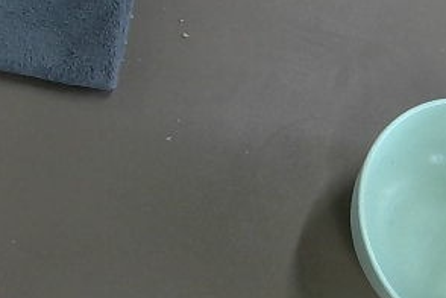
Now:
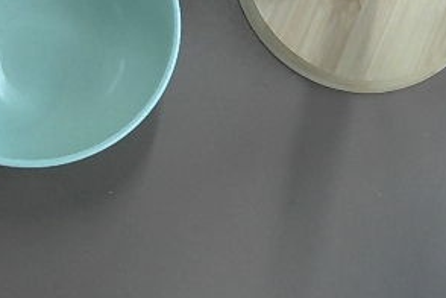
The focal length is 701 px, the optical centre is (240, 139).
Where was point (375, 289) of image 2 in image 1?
out of view
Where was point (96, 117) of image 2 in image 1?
out of view
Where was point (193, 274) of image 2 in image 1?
out of view
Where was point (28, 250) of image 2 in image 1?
out of view
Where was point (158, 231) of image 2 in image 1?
out of view
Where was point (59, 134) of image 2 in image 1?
out of view
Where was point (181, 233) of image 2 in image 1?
out of view
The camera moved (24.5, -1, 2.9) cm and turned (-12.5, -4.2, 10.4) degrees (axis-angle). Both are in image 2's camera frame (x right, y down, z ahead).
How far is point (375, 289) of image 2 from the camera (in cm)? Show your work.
Same point in image 1: out of view, so can't triangulate
Estimated depth ~ 38.2 cm
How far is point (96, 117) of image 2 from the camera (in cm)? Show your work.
Same point in image 1: out of view, so can't triangulate
Estimated depth ~ 35.3 cm
